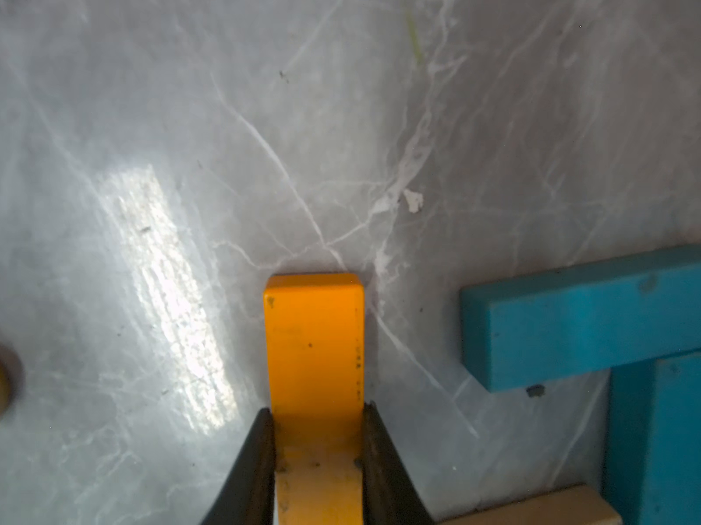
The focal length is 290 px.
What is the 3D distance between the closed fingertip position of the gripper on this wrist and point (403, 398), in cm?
3.3

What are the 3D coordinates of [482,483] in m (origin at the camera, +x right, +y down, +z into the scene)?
(0.053, 0.084, 0.128)

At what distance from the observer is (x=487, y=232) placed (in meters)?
0.104

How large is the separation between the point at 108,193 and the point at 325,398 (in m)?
0.084

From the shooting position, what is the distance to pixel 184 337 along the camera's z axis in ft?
0.298

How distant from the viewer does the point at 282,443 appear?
0.087 m

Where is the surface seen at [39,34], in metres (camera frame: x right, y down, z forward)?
(-0.080, -0.055, 0.067)

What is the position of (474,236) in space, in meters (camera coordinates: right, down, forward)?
(0.041, -0.008, 0.103)

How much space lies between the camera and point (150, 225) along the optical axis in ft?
0.268

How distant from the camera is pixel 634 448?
0.405ft

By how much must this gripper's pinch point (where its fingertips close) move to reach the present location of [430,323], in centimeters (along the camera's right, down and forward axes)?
(3.7, -2.9, 1.1)

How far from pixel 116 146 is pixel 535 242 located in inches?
5.29

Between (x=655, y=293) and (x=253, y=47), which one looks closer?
(x=253, y=47)

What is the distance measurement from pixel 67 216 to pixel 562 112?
15.3 cm

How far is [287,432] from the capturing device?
0.087 metres

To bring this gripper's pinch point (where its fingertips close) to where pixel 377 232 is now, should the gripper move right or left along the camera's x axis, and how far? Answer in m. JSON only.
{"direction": "right", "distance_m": 0.018}

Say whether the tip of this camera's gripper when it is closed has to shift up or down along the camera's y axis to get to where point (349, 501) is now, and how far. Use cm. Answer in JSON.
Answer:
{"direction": "down", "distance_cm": 2.0}

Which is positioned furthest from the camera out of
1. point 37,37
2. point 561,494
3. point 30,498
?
point 561,494

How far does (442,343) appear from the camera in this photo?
0.360 ft

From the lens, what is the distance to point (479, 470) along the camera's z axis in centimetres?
12.6

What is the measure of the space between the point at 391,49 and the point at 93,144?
88mm

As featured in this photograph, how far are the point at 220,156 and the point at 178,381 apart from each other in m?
0.070

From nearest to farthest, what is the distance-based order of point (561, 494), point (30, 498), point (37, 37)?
point (37, 37) → point (30, 498) → point (561, 494)

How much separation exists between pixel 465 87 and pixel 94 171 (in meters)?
0.110

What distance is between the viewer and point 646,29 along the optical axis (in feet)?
0.325

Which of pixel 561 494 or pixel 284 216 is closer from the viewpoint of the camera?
pixel 284 216

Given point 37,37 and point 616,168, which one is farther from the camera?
point 616,168
